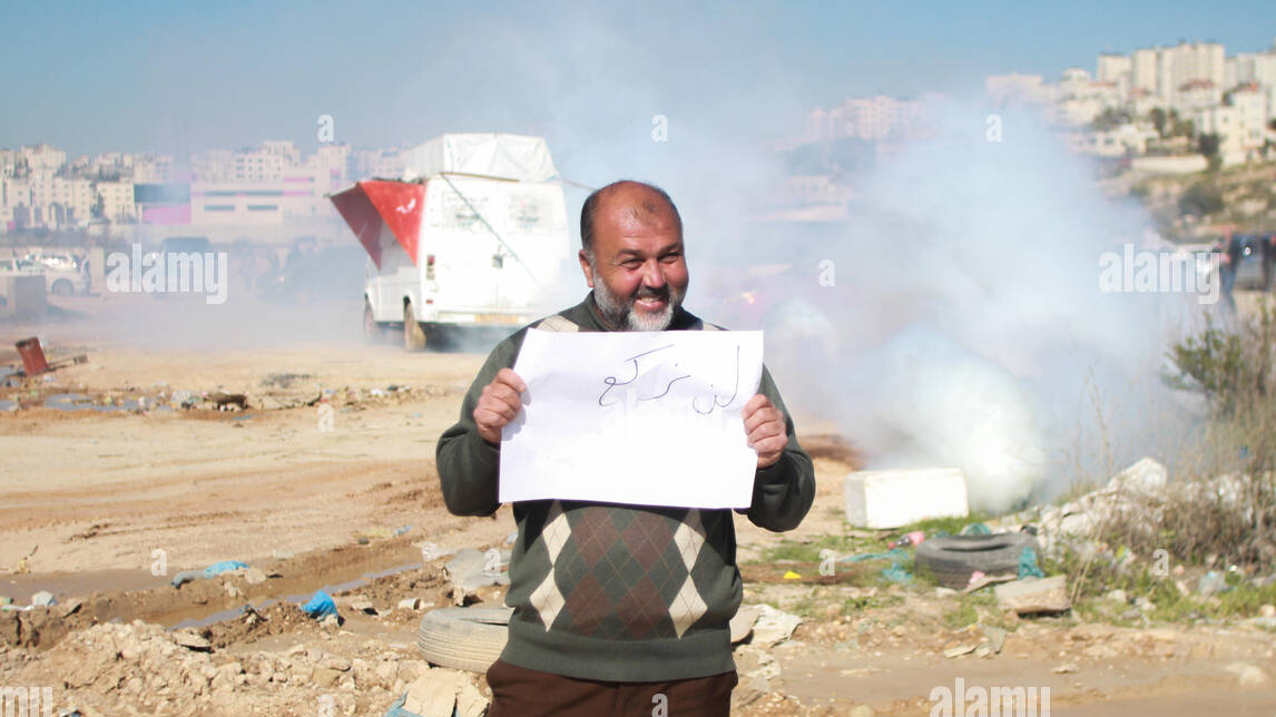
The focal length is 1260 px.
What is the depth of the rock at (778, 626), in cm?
766.4
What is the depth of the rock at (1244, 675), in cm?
700.8
